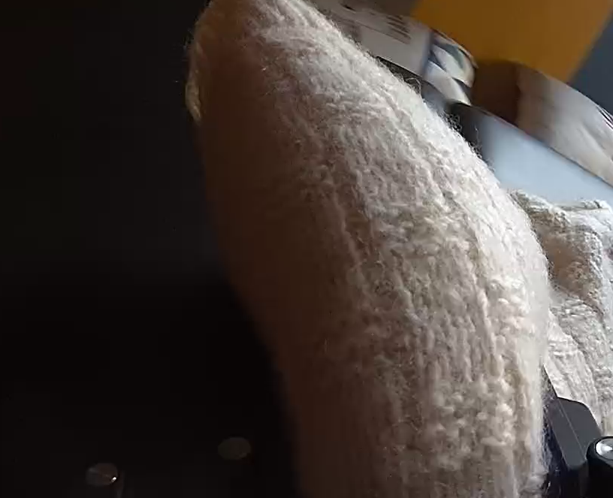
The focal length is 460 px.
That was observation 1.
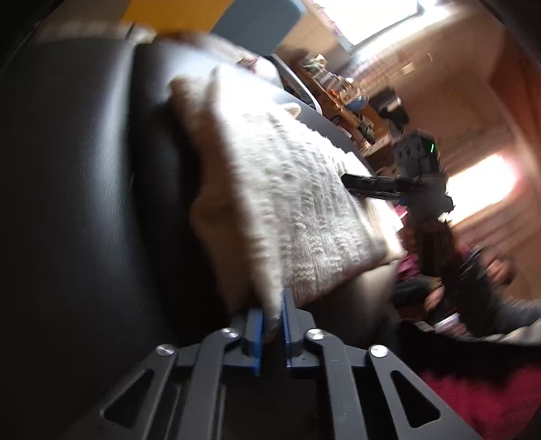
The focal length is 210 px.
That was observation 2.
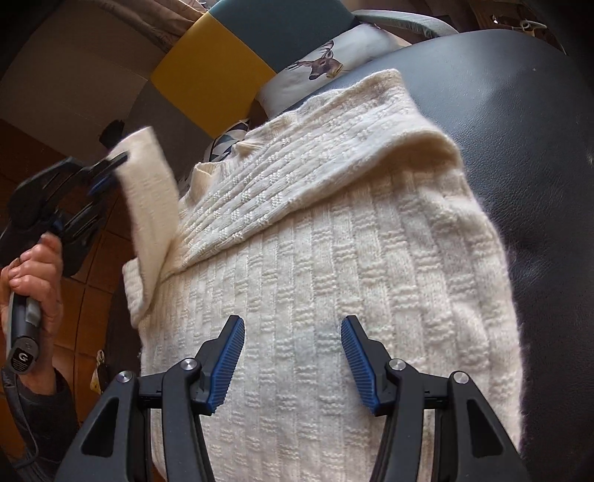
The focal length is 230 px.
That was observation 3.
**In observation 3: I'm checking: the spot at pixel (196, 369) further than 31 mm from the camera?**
Yes.

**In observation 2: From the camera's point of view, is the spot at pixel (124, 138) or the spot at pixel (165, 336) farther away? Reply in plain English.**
The spot at pixel (124, 138) sits farther back.

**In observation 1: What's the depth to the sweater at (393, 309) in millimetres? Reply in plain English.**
It's 80 mm away.

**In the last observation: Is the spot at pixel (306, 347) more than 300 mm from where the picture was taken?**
No.

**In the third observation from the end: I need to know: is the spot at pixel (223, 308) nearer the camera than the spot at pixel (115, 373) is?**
No.

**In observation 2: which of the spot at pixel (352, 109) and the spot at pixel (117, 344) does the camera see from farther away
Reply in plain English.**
The spot at pixel (352, 109) lies farther out.

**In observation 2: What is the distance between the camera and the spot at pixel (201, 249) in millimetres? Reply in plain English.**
122 mm.

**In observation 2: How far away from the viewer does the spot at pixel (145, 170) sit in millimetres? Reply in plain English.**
The camera is 116 mm from the spot at pixel (145, 170).

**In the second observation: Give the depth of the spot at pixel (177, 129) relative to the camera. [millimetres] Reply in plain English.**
The spot at pixel (177, 129) sits about 147 mm away.

